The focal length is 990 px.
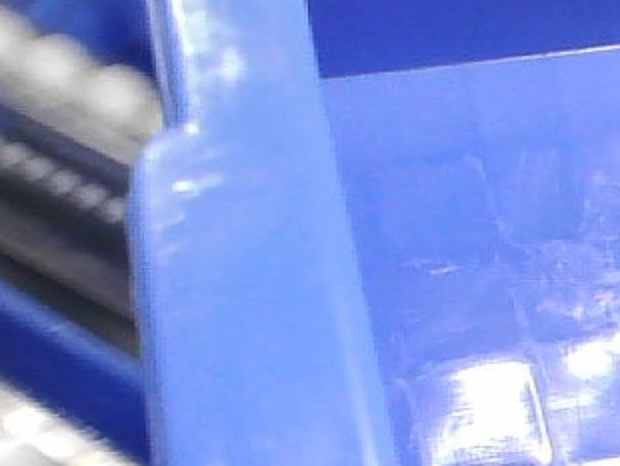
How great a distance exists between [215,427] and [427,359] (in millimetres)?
181

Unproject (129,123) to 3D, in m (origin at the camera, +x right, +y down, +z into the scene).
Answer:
(-0.084, -0.051, 0.456)

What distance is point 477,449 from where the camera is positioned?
265 millimetres

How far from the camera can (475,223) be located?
294 millimetres

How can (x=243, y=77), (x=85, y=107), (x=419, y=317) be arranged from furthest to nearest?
1. (x=85, y=107)
2. (x=419, y=317)
3. (x=243, y=77)

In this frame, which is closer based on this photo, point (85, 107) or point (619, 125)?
point (619, 125)

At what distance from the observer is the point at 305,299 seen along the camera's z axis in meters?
0.113

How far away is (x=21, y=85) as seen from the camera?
1.553 feet

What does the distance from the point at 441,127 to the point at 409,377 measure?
0.260ft

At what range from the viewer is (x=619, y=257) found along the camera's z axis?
291 mm

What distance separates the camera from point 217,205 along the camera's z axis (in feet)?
0.322

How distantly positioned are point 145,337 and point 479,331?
0.185m

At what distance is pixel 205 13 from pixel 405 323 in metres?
0.182

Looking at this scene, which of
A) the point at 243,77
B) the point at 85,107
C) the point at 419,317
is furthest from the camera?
the point at 85,107

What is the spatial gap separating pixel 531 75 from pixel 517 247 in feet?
0.187

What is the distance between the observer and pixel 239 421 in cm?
10.4

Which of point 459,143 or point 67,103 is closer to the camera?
point 459,143

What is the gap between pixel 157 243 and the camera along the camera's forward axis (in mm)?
107

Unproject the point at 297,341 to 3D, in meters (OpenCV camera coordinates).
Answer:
(-0.001, 0.012, 0.110)

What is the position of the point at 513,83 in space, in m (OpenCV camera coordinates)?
(0.063, -0.046, 0.309)

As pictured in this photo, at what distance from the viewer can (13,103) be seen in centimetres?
47.3

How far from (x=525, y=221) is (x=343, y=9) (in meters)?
0.082

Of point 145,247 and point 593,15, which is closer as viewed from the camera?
point 145,247
